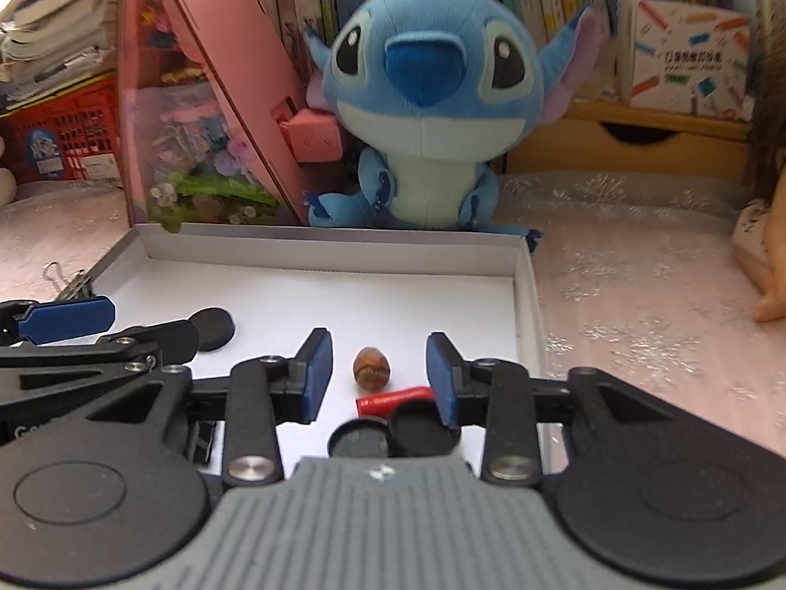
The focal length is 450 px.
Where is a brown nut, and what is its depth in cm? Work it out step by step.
Location: (370, 366)
Opposite edges: (353, 373), (390, 366)
Size in the image = √((390 - 353)² + (373 - 366)²) = 38 px
True size ≈ 1.9 cm
Distance from the camera = focal length × true size / size in the image = 450 × 1.9 / 38 = 22.5 cm
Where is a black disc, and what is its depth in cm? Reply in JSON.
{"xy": [216, 329], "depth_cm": 25.9}
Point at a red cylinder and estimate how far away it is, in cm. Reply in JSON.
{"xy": [396, 398], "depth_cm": 20.5}
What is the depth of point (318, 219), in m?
0.304
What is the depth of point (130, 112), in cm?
30.6
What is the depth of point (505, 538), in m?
0.042
